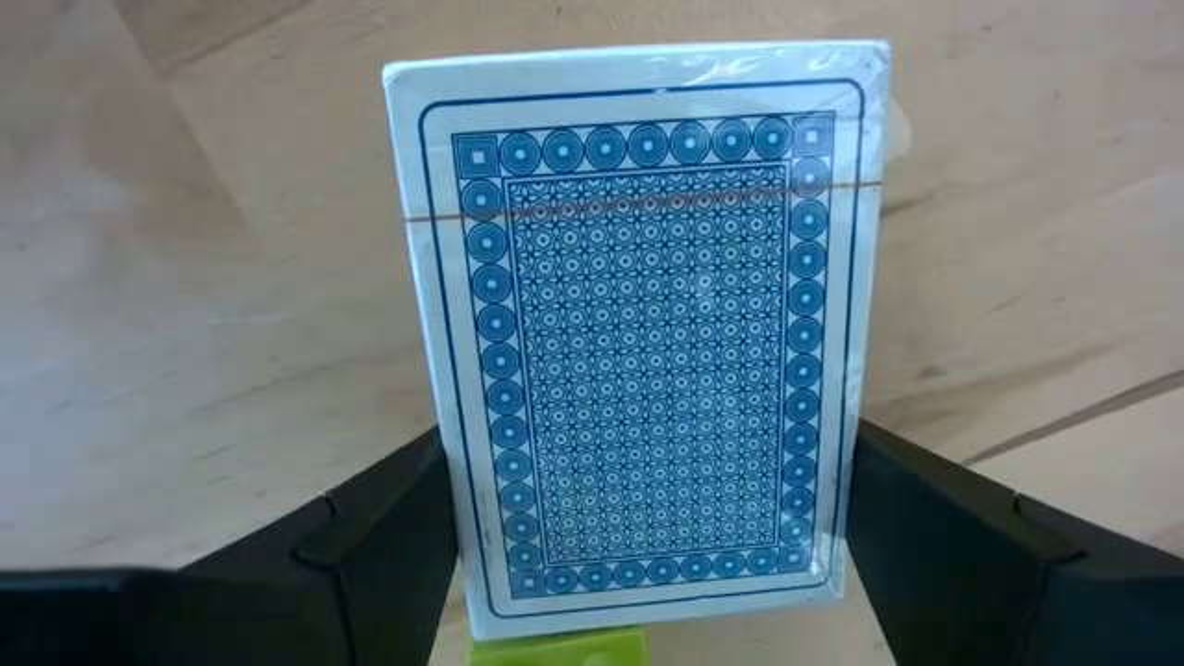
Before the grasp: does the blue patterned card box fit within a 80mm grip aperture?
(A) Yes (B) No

(A)

